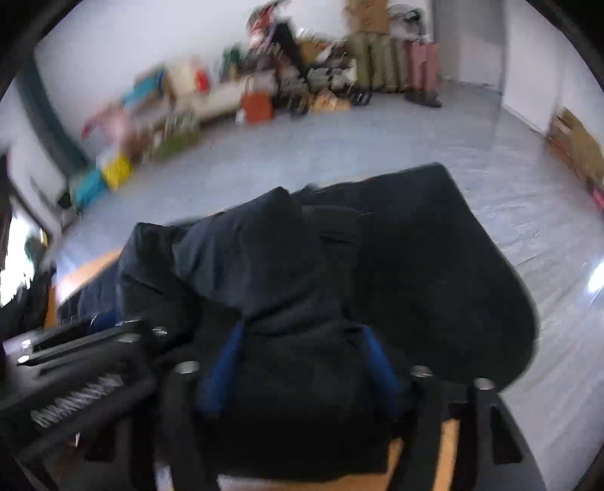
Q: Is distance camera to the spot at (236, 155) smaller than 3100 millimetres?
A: Yes
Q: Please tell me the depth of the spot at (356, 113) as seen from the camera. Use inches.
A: Maybe 60.5 inches.
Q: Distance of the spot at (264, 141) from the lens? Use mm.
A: 1441 millimetres or so.
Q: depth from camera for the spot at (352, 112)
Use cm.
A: About 155.4 centimetres from the camera.
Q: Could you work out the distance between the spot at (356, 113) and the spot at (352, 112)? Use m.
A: Roughly 0.040 metres.
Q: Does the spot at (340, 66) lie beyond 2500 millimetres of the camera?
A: No
